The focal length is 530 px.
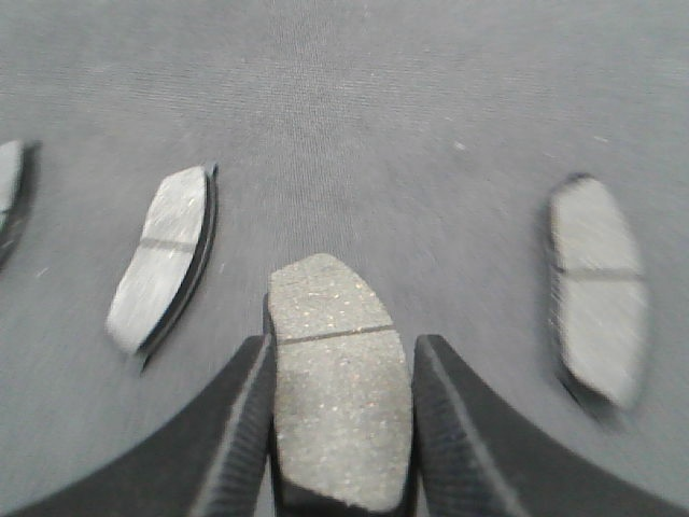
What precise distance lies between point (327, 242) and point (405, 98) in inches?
4.03

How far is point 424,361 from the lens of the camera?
107 mm

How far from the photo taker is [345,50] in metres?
0.341

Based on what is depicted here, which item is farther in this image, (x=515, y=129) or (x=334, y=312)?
(x=515, y=129)

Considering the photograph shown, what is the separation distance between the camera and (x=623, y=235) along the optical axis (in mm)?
253

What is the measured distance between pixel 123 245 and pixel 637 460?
0.274 metres

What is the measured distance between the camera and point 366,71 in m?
0.332

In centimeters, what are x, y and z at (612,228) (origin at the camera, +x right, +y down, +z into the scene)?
(12.7, -0.7, 25.5)

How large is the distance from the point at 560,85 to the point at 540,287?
124 millimetres

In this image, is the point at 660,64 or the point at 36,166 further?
the point at 36,166

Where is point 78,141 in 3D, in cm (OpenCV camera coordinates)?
(-16.7, -6.4, 34.0)

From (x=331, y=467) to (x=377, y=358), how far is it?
0.099ft

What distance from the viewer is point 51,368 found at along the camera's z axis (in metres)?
0.281

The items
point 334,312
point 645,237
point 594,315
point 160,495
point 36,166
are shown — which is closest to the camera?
point 160,495

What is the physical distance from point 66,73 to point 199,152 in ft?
0.412

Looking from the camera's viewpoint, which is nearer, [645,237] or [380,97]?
[645,237]

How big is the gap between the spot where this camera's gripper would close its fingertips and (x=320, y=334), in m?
0.022

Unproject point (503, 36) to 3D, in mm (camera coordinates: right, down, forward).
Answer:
(97, -126, 329)

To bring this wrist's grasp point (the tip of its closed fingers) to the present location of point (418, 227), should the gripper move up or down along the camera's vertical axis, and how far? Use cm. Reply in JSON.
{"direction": "up", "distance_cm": 3.8}

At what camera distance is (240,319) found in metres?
0.276

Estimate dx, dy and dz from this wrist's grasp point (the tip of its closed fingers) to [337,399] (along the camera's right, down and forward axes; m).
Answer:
(-0.002, 0.006, 0.002)

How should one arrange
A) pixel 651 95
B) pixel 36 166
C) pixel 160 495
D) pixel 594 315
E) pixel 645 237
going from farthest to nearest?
pixel 36 166 > pixel 651 95 > pixel 645 237 > pixel 594 315 > pixel 160 495

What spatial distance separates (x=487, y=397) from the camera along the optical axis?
0.091 meters

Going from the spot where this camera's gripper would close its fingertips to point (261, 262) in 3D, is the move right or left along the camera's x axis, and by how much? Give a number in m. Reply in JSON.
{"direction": "left", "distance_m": 0.045}

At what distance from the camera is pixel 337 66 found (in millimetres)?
337

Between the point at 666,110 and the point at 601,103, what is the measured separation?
0.033 meters

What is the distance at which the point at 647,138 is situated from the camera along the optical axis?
0.938ft
